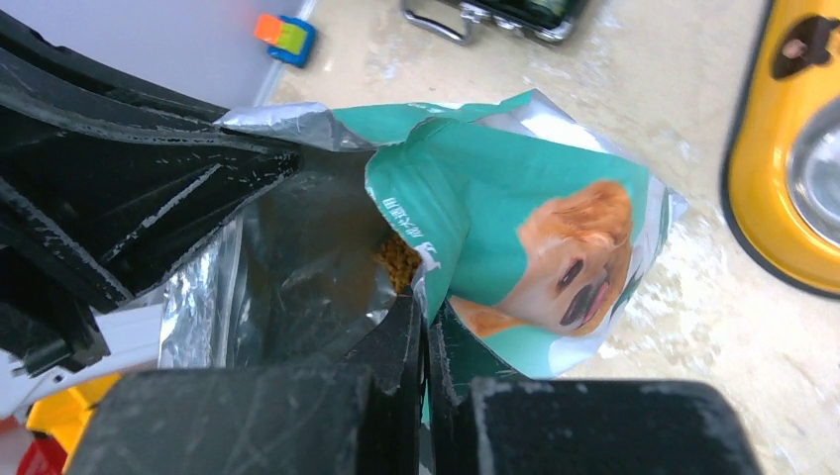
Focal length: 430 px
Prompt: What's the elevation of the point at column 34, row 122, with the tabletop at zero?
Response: 42.5 centimetres

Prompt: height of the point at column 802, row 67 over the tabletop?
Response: 4.2 centimetres

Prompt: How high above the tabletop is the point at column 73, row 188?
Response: 41.4 centimetres

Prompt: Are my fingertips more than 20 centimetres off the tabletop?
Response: yes

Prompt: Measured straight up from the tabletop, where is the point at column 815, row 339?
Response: 0.0 centimetres

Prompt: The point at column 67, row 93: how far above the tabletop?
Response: 42.0 centimetres

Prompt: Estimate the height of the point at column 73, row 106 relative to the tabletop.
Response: 42.0 centimetres

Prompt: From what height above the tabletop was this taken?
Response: 47.7 centimetres

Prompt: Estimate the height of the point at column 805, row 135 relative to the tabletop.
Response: 4.1 centimetres

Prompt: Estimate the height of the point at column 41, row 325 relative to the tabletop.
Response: 41.7 centimetres

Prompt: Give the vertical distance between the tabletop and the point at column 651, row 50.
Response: 0.0 centimetres

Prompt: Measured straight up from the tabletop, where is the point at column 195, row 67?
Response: 8.6 centimetres

